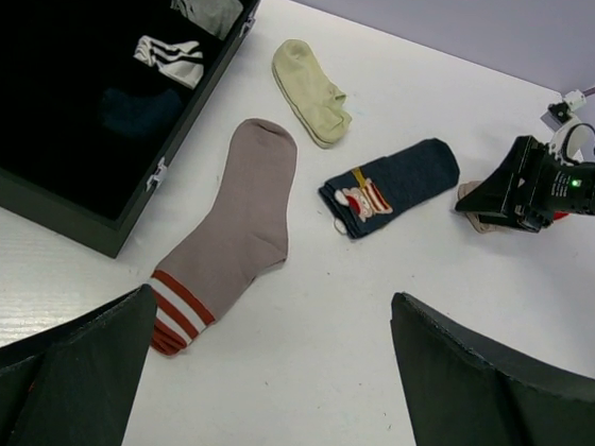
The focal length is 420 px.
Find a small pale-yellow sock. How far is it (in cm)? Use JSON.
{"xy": [311, 78], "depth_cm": 55.5}
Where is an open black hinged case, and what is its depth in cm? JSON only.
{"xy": [46, 131], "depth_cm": 36.0}
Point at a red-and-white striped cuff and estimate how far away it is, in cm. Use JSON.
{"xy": [183, 306], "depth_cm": 39.3}
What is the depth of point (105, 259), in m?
0.388
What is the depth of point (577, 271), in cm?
67.7
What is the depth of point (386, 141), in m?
0.590
